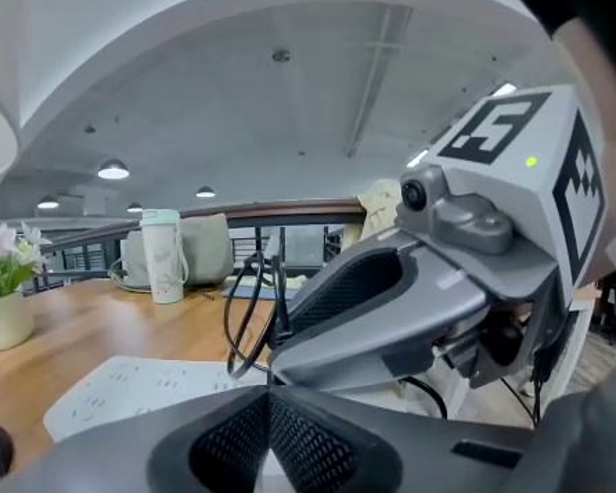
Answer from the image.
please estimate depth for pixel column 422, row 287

8.3 cm

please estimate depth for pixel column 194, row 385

10.4 cm

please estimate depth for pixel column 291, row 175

533.6 cm

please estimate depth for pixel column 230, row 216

68.3 cm

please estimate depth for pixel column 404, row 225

13.1 cm

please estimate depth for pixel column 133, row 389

8.5 cm

